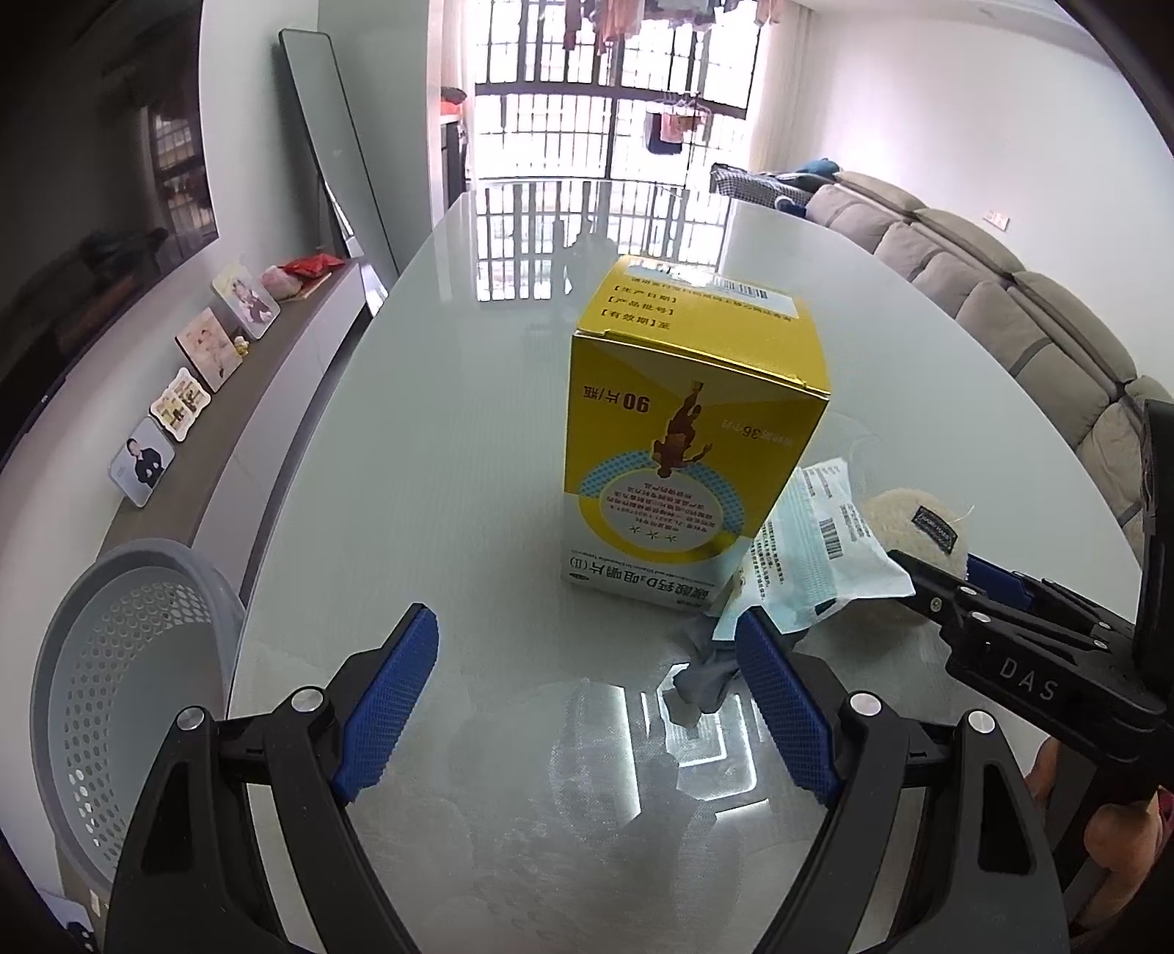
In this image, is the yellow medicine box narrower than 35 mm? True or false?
False.
